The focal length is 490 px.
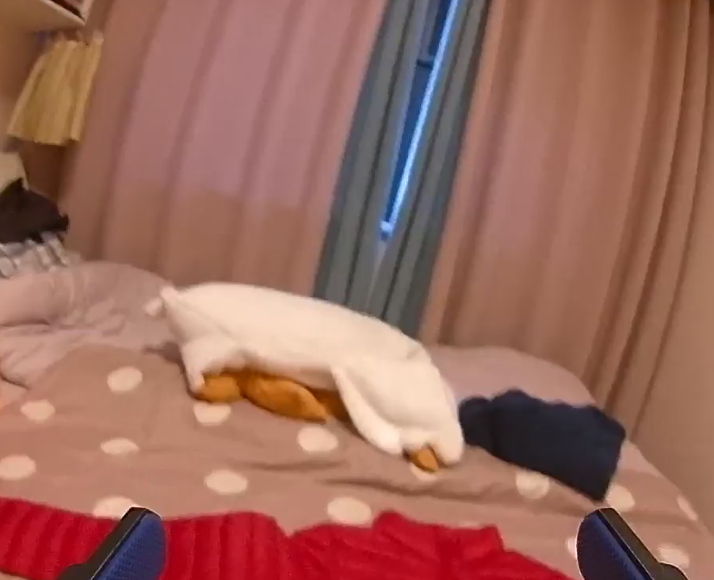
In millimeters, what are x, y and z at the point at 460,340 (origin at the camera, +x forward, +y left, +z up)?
(1583, -338, -162)

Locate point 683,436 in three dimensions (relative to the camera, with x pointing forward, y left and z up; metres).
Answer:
(1.314, -1.089, -0.443)

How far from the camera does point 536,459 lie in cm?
81.1

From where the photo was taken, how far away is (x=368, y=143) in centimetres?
150.3

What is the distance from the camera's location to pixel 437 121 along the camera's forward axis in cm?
148.0

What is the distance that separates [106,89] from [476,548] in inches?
69.43

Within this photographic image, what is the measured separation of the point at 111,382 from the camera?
2.725 feet

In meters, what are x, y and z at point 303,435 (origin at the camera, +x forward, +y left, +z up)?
(0.806, 0.092, -0.246)

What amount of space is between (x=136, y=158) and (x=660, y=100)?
1854 millimetres

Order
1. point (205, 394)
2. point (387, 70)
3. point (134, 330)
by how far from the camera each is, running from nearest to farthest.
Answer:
point (205, 394)
point (134, 330)
point (387, 70)

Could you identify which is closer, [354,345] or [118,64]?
[354,345]

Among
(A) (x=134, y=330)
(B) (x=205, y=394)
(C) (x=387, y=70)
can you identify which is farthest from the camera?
(C) (x=387, y=70)

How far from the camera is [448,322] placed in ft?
5.194

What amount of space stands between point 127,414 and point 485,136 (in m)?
1.290

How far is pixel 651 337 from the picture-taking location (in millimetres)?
1534

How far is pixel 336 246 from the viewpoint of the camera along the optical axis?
155.3 centimetres

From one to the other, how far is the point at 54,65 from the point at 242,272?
1047 millimetres

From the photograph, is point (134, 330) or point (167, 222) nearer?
point (134, 330)

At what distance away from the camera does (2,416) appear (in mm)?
665

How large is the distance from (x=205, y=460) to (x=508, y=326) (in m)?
1.149

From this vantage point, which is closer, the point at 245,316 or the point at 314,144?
the point at 245,316

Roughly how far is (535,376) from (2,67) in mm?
2077

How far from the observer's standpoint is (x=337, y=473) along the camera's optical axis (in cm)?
75.4
